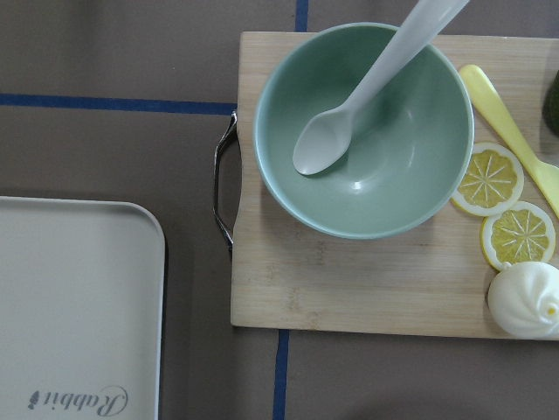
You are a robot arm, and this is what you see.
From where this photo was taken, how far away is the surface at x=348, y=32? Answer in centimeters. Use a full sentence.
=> The surface at x=348, y=32 sits 25.9 centimeters from the camera.
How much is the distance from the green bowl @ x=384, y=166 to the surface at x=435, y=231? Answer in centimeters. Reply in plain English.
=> Straight-line distance, the green bowl @ x=384, y=166 to the surface at x=435, y=231: 7.1 centimeters.
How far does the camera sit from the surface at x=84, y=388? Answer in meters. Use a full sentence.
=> The depth of the surface at x=84, y=388 is 0.342 meters.
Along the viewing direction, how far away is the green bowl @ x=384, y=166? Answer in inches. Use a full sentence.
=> Relative to the camera, the green bowl @ x=384, y=166 sits at a depth of 11.9 inches.
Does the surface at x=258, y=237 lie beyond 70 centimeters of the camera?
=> No
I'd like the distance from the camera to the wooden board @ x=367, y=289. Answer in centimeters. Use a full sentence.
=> The z-distance from the camera to the wooden board @ x=367, y=289 is 32.5 centimeters.
